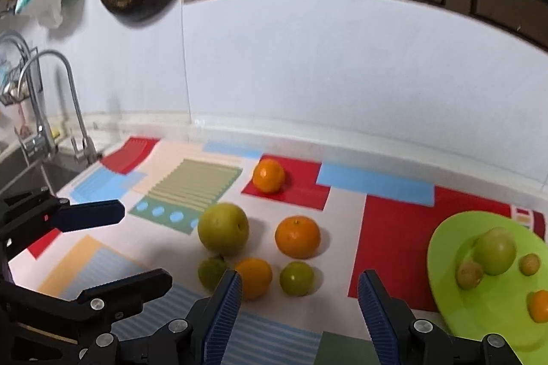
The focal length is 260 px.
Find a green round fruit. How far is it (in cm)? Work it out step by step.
Pixel: (297, 277)
Edge pixels: (279, 278), (314, 278)
Apparent size = 314 - 279 = 35 px
Actual size ~ 2.8 cm
Depth = focal length * actual size / apparent size = 260 * 2.8 / 35 = 20.8 cm
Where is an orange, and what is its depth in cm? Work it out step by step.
Pixel: (297, 234)
Edge pixels: (274, 237), (320, 237)
Apparent size = 320 - 274 = 46 px
Actual size ~ 4.2 cm
Depth = focal length * actual size / apparent size = 260 * 4.2 / 46 = 23.7 cm
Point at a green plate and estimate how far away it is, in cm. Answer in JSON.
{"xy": [484, 310], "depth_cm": 18.9}
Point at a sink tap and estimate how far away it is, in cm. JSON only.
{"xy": [87, 151], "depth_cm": 39.0}
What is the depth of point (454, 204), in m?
0.302
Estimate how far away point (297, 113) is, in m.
0.350
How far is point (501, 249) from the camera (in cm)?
20.4
